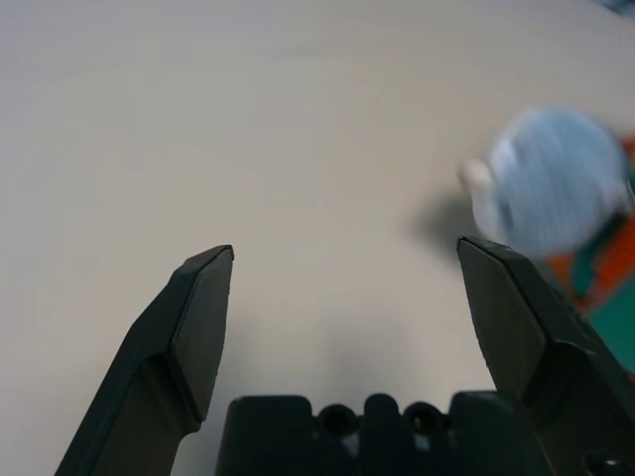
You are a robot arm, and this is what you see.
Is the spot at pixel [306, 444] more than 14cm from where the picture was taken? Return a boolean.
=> false
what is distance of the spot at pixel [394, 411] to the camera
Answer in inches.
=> 2.6in.
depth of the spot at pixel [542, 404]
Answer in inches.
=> Approximately 3.1in.
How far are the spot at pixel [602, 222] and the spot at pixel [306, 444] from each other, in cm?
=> Best guess: 20.6cm.
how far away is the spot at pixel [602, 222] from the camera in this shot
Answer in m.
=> Roughly 0.198m from the viewpoint.
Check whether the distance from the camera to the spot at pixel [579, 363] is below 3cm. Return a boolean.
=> false
